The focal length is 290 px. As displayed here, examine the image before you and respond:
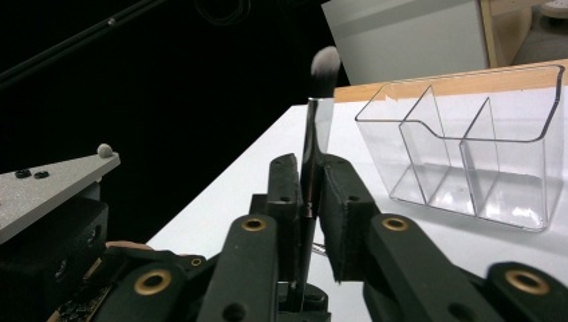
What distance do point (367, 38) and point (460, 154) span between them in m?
1.522

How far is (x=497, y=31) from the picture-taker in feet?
4.116

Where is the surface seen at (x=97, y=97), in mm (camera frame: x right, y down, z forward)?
(-695, -236, 1080)

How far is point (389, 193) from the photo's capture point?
299 millimetres

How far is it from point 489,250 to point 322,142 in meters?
0.203

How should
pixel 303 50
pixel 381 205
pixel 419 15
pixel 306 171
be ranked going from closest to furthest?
1. pixel 306 171
2. pixel 381 205
3. pixel 419 15
4. pixel 303 50

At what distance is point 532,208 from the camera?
7.88 inches

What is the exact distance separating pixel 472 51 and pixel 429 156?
1.385m

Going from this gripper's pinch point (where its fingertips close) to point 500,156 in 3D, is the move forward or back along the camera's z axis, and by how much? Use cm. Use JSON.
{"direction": "forward", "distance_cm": 7.5}

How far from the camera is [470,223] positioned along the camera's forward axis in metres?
0.240

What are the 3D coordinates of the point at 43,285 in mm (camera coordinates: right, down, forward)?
(-82, 43, 99)

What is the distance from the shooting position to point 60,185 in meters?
0.103

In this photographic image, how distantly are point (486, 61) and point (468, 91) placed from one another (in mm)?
1356

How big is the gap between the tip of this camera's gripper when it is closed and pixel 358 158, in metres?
0.284

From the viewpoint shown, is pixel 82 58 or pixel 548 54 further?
pixel 548 54

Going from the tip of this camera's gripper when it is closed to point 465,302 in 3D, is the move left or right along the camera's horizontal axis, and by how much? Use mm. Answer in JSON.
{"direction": "right", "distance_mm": 21}

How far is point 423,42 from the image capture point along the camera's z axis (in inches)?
54.58

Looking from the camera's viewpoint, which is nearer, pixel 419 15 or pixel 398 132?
pixel 398 132

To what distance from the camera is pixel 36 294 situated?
10.0cm

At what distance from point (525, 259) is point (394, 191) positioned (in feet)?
0.370

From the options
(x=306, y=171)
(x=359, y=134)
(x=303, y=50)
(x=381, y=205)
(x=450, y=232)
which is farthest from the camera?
(x=303, y=50)

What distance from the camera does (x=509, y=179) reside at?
0.195 metres

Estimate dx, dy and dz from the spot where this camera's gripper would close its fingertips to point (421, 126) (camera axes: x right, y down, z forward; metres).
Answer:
(0.092, -0.031, 0.100)

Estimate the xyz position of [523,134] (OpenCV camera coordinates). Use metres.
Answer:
(0.187, -0.020, 0.225)

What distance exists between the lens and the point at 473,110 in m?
0.238

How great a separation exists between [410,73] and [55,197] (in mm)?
1687

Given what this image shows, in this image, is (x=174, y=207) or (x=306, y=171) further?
(x=174, y=207)
